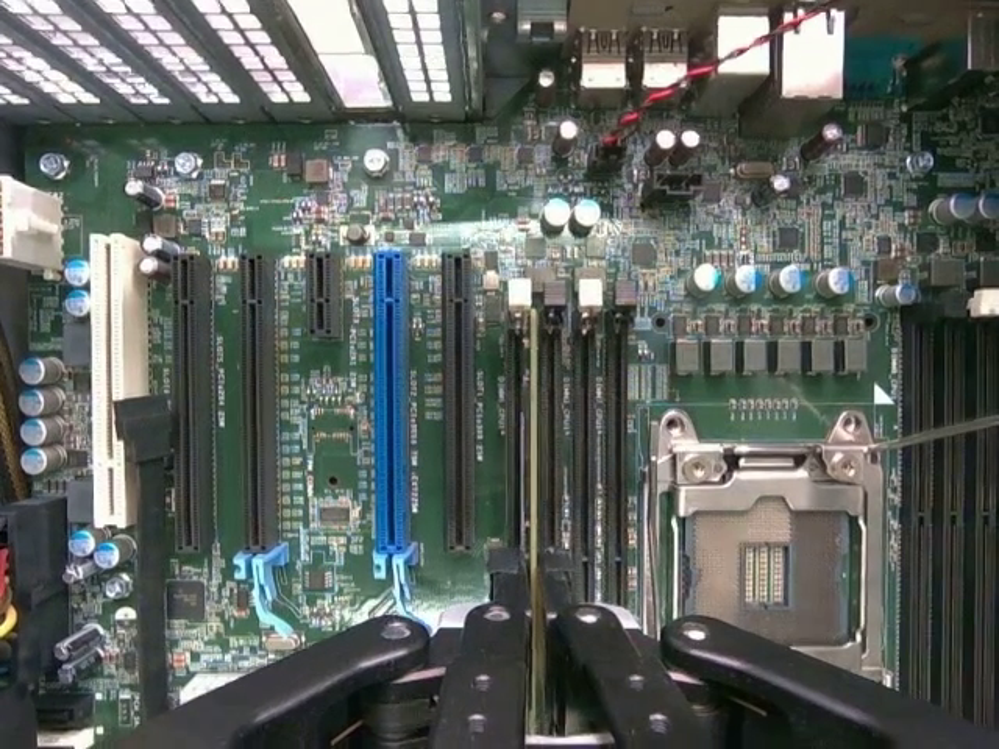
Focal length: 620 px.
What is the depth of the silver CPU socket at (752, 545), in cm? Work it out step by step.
Real size ~ 7.0 cm
Edges: (664, 545), (882, 545)
Size in the image = 882 - 664 = 218 px
Distance from the camera = focal length * real size / size in the image = 620 * 7.0 / 218 = 19.9 cm
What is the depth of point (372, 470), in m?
0.195
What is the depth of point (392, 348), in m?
0.188
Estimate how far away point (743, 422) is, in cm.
19.4
